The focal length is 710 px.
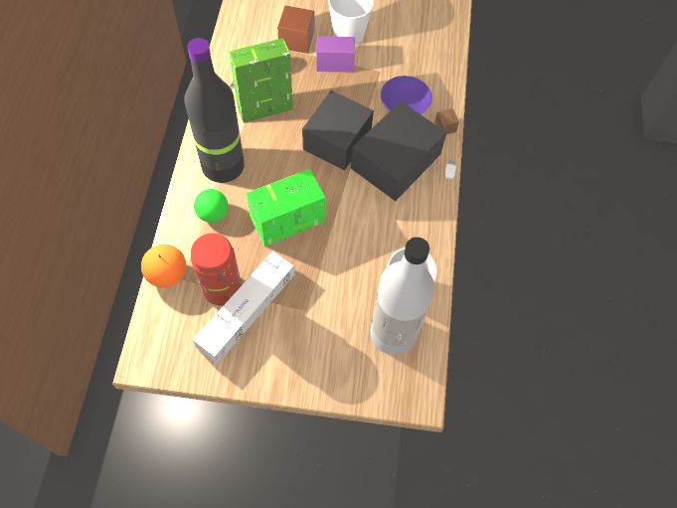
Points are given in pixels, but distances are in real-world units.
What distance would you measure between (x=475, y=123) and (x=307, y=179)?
3.992ft

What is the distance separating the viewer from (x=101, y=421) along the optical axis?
1803 millimetres

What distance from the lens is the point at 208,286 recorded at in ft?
3.565

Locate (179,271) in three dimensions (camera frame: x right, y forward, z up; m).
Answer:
(-0.251, 1.131, -0.028)

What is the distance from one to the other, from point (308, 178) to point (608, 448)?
3.785ft

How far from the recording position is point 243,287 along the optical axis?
3.711ft

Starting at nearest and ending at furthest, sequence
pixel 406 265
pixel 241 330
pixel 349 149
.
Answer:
pixel 406 265 → pixel 241 330 → pixel 349 149

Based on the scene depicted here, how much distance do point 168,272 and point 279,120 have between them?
1.237 ft

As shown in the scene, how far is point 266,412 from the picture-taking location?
1.823 m

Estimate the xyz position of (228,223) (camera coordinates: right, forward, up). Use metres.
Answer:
(-0.189, 1.224, 0.053)

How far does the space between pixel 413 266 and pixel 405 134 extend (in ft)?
1.347

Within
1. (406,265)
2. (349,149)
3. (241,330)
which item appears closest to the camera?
(406,265)

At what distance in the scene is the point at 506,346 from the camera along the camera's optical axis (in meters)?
1.919

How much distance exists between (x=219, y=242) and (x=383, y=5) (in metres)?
0.697

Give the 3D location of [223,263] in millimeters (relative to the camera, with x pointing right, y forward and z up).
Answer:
(-167, 1036, -14)

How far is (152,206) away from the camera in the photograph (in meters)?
2.080

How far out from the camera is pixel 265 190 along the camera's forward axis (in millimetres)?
1159

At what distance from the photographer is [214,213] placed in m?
1.182

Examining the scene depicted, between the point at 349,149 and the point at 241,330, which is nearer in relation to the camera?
the point at 241,330

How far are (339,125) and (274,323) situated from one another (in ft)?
1.194

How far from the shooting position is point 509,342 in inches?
75.75
